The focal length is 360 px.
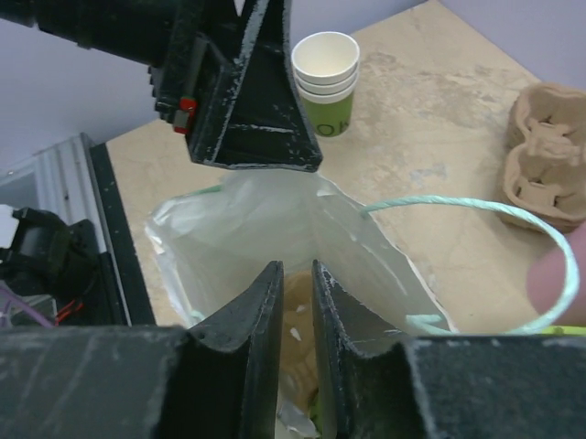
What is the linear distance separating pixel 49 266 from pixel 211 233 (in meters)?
0.251

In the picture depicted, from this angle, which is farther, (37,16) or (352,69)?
(352,69)

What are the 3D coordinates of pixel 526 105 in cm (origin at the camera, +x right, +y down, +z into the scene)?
(30.5, -16.1, 47.9)

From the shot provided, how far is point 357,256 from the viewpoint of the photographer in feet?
0.914

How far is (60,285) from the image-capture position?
1.472 feet

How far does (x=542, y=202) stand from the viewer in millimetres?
453

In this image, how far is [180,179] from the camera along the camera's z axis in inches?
22.97

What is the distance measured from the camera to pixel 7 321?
496mm

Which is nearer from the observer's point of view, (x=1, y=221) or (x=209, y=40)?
(x=209, y=40)

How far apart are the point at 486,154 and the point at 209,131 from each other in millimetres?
491

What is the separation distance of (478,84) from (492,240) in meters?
0.291

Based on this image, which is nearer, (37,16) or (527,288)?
(37,16)

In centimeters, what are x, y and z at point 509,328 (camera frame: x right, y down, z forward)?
(24.7, 12.3, 42.1)

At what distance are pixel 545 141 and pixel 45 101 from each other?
746mm

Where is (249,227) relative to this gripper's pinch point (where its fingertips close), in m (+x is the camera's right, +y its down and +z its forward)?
(-0.041, -0.016, 0.149)

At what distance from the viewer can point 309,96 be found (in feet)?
1.606

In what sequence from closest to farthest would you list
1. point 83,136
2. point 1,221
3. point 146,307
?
point 1,221
point 146,307
point 83,136

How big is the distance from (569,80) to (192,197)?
612 millimetres

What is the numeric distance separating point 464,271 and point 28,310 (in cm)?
58.7

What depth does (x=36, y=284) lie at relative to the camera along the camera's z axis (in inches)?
15.99

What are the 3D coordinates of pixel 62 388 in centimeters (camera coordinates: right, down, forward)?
(-2.0, 1.4, 3.0)

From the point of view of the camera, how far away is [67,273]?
1.472 feet

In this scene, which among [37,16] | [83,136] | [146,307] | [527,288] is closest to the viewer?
[37,16]

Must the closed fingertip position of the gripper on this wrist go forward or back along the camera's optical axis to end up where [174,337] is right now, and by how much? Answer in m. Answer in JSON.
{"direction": "back", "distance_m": 0.116}

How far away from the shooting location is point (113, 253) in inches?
21.13

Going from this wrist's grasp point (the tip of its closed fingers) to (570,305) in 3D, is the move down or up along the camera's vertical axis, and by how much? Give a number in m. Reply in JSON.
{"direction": "down", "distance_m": 0.065}

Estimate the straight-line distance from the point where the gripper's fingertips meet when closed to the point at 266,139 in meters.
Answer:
0.085
